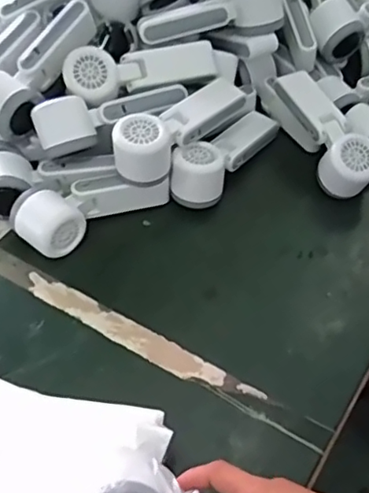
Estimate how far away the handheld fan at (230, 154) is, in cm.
64.8
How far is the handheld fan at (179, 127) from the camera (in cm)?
60.7
